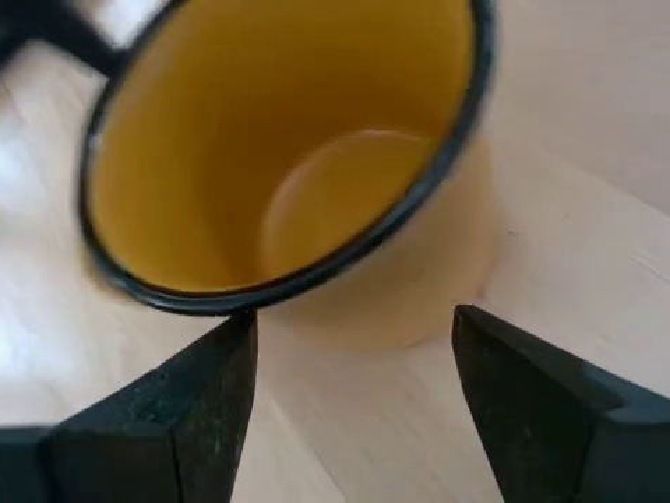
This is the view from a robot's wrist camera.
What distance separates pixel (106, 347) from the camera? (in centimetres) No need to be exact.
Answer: 22cm.
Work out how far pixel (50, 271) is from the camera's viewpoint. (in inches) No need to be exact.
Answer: 10in.
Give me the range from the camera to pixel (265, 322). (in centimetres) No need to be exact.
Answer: 19cm.
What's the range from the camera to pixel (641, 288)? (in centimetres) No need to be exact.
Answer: 14cm.
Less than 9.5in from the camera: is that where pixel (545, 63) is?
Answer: Yes.
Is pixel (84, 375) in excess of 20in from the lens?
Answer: No.
